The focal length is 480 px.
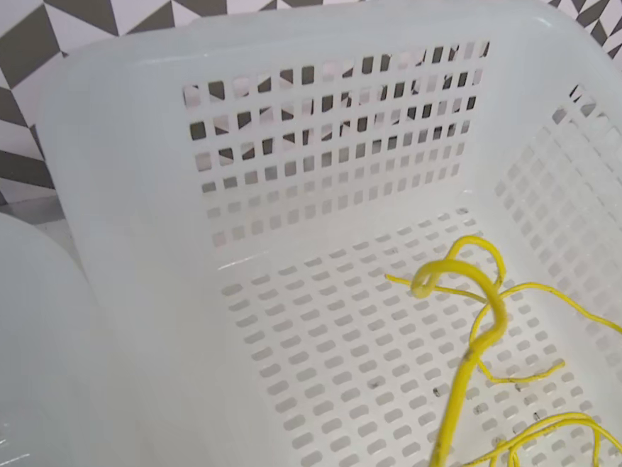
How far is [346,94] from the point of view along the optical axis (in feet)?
0.88

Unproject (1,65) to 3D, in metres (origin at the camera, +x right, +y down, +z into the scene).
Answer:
(-0.133, -0.065, 0.257)

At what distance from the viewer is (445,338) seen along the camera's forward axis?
0.958 ft

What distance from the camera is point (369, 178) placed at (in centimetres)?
31.2

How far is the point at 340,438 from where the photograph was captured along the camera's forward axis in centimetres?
24.8

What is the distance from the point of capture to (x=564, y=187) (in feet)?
1.00

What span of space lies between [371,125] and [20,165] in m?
0.19

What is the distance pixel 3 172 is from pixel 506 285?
1.011 feet

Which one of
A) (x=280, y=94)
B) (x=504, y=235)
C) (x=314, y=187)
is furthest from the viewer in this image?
(x=504, y=235)

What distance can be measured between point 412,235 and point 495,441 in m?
0.14

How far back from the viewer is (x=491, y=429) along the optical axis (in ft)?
0.86

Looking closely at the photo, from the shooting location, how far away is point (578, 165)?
29.5 cm

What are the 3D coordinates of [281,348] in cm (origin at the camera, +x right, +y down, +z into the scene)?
(-1.4, 6.4, 27.4)

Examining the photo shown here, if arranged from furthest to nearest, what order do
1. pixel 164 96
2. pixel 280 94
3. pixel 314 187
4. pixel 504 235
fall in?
1. pixel 504 235
2. pixel 314 187
3. pixel 280 94
4. pixel 164 96

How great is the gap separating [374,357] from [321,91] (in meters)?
0.14

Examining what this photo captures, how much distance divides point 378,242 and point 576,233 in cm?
13.1

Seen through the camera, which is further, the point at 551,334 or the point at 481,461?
the point at 551,334

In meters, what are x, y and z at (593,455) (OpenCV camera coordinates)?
(0.178, 0.129, 0.260)

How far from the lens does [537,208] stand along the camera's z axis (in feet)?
1.05

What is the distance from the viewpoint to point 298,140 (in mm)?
268

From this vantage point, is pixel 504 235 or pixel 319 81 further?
pixel 504 235

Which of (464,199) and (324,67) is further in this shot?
(464,199)

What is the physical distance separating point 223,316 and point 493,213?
0.680ft
